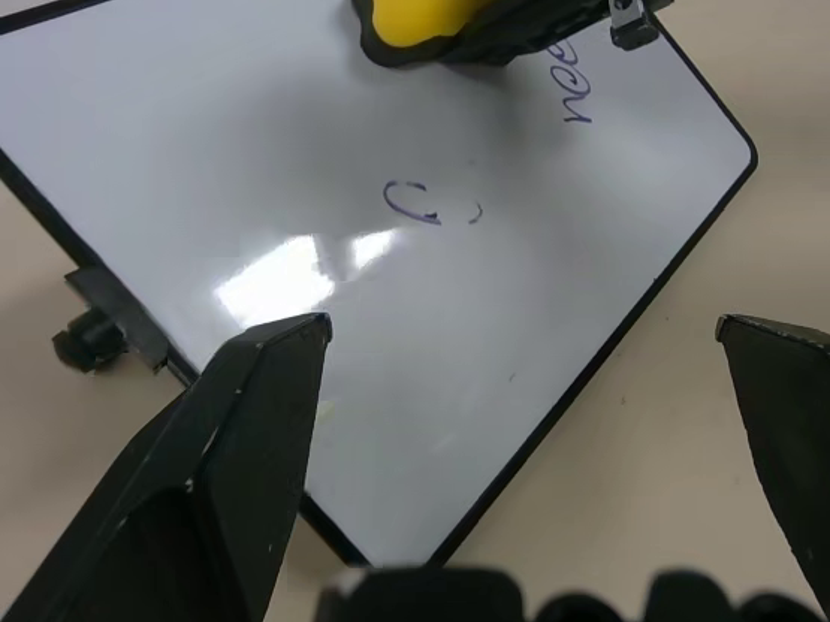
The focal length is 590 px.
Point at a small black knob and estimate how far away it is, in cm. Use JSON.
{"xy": [83, 343], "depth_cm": 14.2}
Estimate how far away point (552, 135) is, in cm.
24.5
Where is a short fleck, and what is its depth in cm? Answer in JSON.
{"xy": [480, 213], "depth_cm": 21.6}
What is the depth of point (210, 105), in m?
0.18
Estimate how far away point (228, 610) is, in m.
0.07
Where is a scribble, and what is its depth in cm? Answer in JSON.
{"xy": [575, 85], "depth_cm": 26.1}
